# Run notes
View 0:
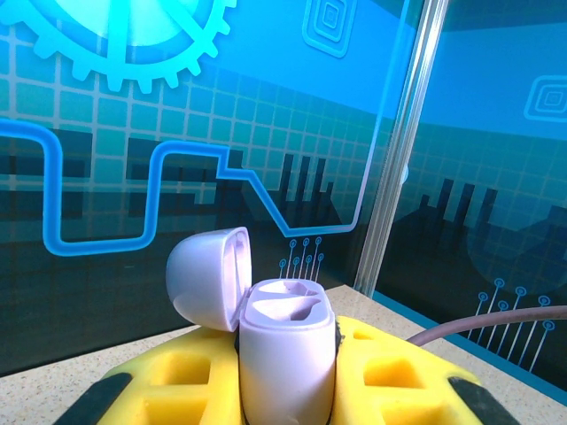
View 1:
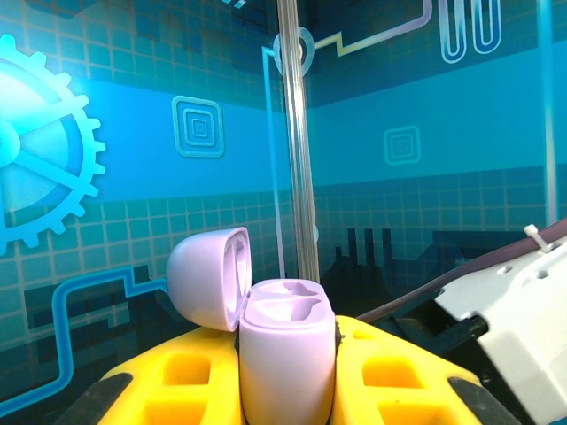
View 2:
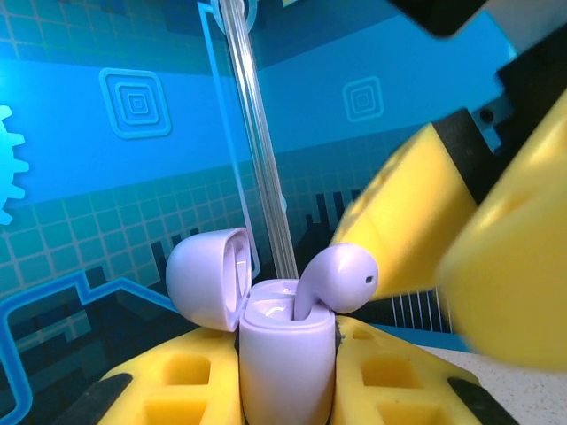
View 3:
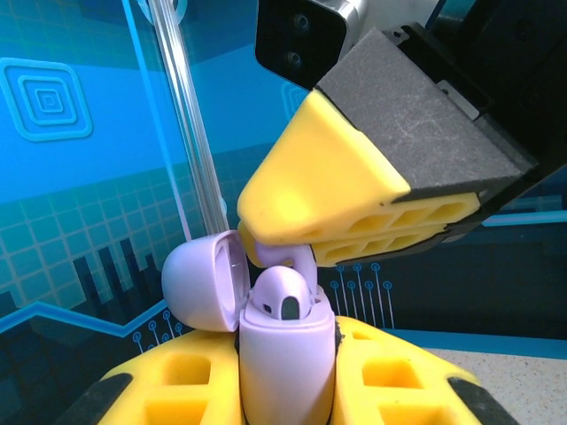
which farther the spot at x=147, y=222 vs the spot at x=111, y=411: the spot at x=147, y=222
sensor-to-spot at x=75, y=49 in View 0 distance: 365 millimeters
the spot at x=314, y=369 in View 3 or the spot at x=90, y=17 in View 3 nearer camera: the spot at x=314, y=369 in View 3
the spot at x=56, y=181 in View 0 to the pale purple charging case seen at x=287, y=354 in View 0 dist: 414 millimeters
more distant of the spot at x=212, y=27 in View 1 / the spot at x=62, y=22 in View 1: the spot at x=212, y=27 in View 1
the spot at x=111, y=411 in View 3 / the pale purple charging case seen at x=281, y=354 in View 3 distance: 30 millimeters
